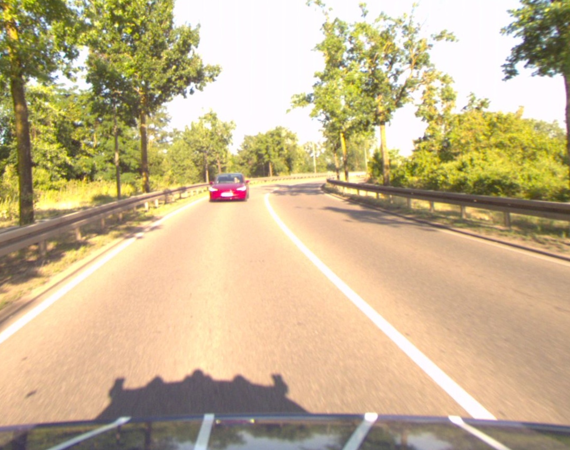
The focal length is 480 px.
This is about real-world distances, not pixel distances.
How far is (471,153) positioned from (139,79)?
1736cm

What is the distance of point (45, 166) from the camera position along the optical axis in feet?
110

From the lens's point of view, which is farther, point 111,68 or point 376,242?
point 111,68

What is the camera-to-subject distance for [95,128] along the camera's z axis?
47794mm

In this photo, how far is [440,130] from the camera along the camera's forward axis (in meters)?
31.4

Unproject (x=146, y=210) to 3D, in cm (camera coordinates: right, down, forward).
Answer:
(-547, -56, 1809)

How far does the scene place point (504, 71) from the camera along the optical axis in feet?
34.6

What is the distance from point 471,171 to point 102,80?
54.1 feet

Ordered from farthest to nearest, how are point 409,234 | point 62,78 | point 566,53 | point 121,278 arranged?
point 409,234 > point 566,53 > point 62,78 > point 121,278

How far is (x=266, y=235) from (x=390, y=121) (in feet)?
36.6

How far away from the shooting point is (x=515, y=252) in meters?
9.46

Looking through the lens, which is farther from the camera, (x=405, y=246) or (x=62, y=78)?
(x=405, y=246)

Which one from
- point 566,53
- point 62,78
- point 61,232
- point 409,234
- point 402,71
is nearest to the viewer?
point 61,232

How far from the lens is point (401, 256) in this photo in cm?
926

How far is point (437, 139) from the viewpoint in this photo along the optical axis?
31.6m

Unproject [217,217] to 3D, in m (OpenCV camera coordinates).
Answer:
(-2.41, -0.26, 16.46)

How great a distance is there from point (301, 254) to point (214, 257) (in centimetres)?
171

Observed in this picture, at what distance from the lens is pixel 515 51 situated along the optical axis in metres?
10.4

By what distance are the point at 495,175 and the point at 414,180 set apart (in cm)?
937

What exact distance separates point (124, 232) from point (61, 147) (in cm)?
2994

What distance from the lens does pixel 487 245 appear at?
34.3 feet

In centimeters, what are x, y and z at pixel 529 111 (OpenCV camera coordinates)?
(1207, -587, 2608)

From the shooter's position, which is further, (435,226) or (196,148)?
(196,148)
